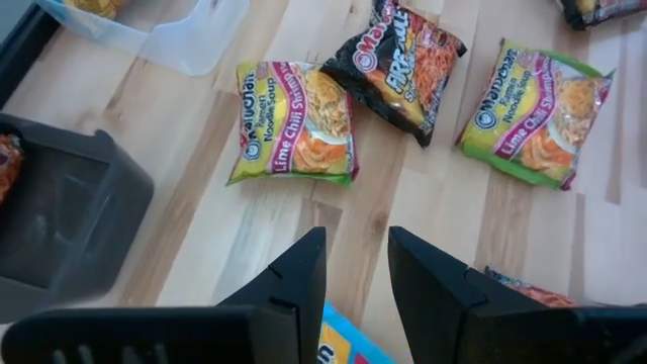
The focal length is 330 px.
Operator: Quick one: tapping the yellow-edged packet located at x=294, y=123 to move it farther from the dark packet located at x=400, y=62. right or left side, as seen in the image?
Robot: right
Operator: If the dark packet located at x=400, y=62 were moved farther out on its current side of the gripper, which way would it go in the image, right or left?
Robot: right
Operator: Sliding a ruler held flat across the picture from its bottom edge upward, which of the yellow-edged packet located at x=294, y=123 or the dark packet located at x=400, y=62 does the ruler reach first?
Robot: the yellow-edged packet
